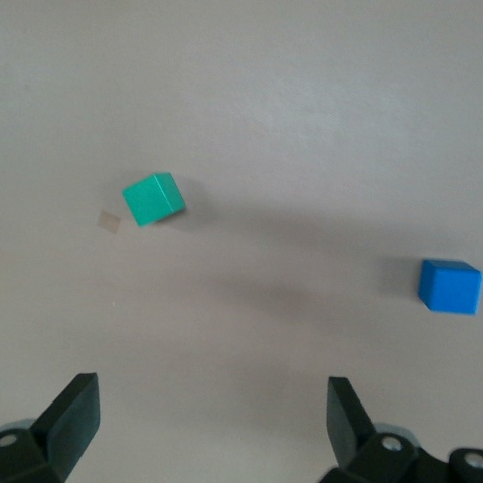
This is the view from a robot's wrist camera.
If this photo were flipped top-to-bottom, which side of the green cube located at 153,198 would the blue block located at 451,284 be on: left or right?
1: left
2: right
2
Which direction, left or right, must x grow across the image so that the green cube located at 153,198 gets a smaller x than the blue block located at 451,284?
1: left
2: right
2
